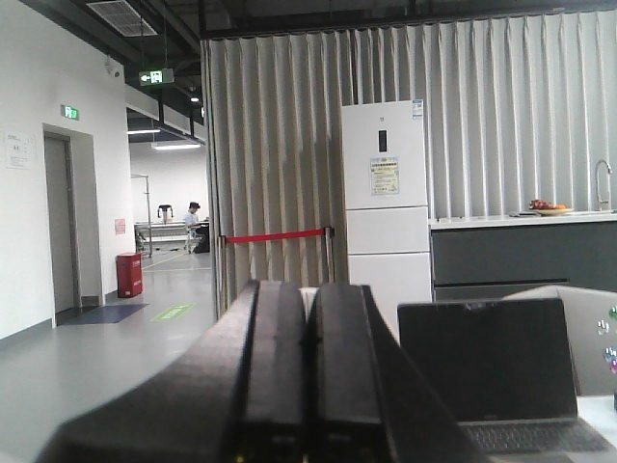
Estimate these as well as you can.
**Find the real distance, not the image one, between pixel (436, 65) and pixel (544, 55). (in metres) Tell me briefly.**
Pixel (436, 65) and pixel (544, 55) sit about 0.86 m from each other.

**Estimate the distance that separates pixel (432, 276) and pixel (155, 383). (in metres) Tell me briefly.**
Going straight from pixel (432, 276) to pixel (155, 383) covers 3.55 m.

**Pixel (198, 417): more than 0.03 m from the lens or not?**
yes

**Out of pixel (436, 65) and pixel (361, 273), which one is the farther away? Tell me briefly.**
Of pixel (436, 65) and pixel (361, 273), the more distant from the viewpoint is pixel (436, 65).

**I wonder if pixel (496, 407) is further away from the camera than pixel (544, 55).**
no

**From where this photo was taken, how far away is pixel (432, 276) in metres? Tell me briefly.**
The camera is separated from pixel (432, 276) by 3.47 m.

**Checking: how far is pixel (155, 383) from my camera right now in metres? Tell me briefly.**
Looking through the camera, pixel (155, 383) is about 0.08 m away.

